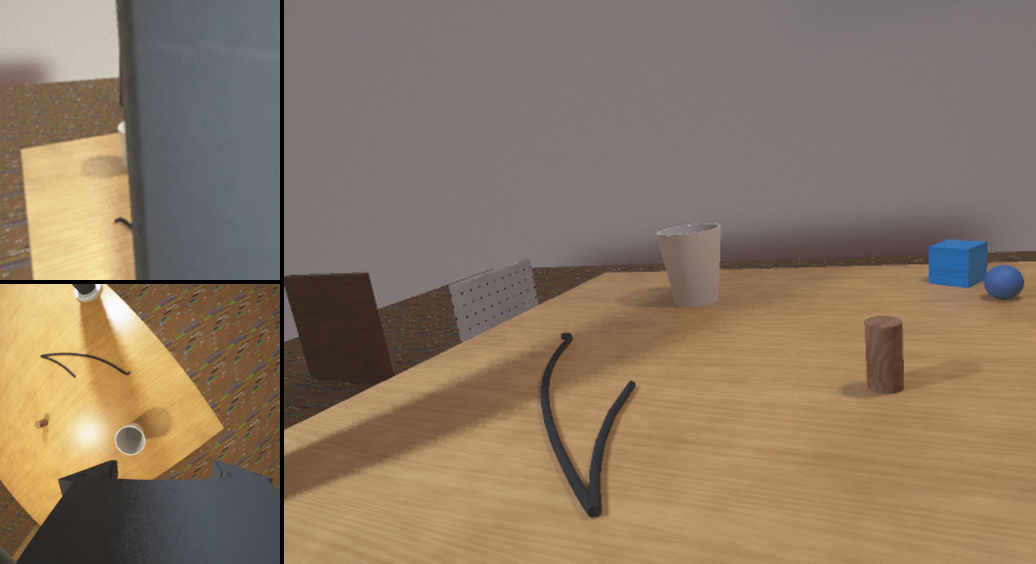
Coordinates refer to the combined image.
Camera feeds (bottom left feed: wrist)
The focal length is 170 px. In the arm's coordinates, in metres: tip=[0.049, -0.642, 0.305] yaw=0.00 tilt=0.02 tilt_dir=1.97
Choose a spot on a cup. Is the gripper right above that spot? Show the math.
Cup: at (130, 439)
Going straight down, the gripper lands at: (157, 409)
Offset right in the picture ≈ -0.077 m
Offset up in the picture ≈ -0.088 m
Picture right, in the arm's axes = (cos(yaw), sin(yaw)) = (cos(0.00), sin(0.00)) = (1.000, 0.000)
Picture up, in the arm's axes = (-sin(yaw), cos(yaw)) = (0.000, 1.000)
Move = offset right × picture right + offset up × picture up = -0.077 × (1.000, 0.000) + (-0.088) × (0.000, 1.000) = (-0.077, -0.088) m
New position = tip + move = (0.049, -0.642) + (-0.077, -0.088) = (-0.028, -0.730) m
Distance to move = √((-0.077)² + (-0.088)²) = 0.117 m
Lined up (within 0.02 m)? 0.117 ≥ 0.02, so no
